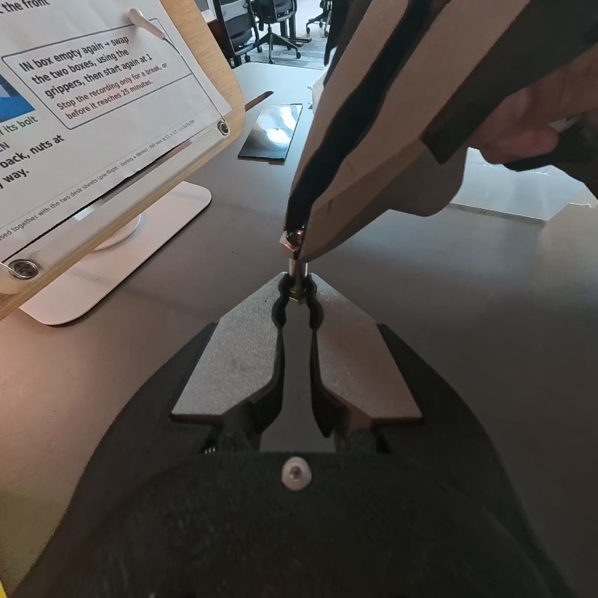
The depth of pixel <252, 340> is 0.087 meters.
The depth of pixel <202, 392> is 0.070 meters.
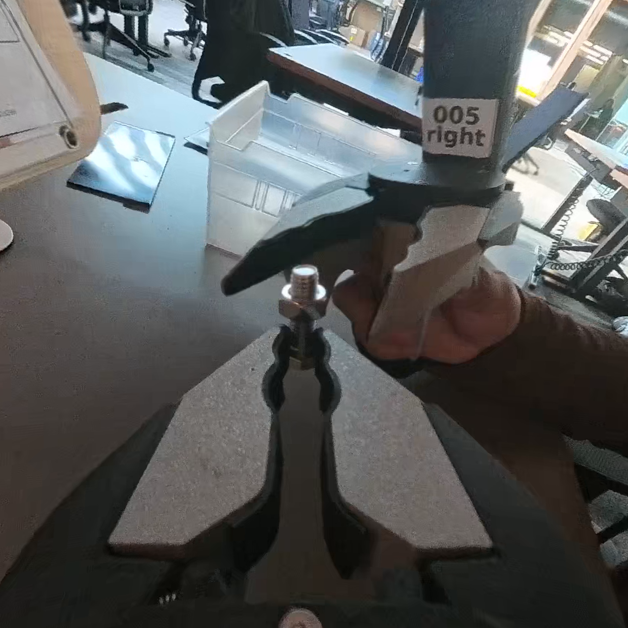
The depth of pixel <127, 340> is 0.249 meters.
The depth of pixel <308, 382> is 0.273 meters.
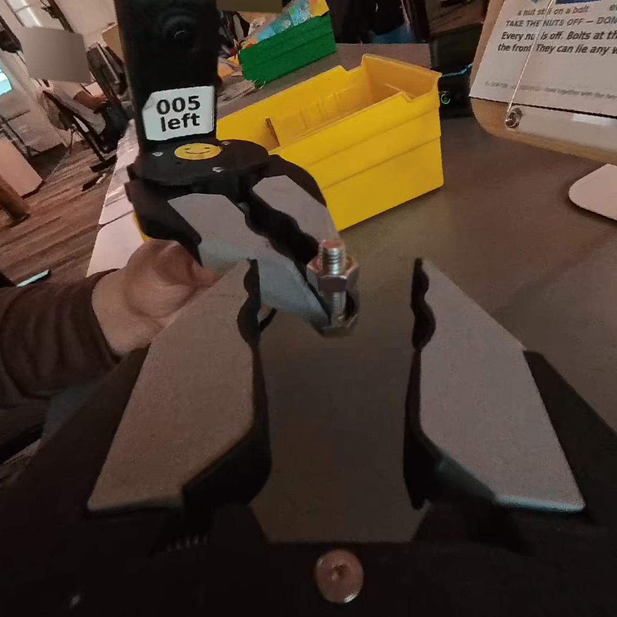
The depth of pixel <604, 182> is 0.298 meters.
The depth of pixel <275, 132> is 0.496 meters.
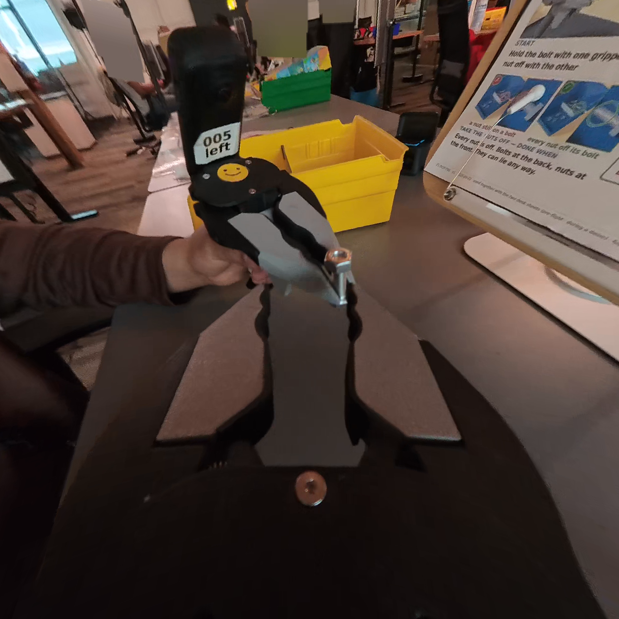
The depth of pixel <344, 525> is 0.045 meters.
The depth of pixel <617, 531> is 0.150 meters.
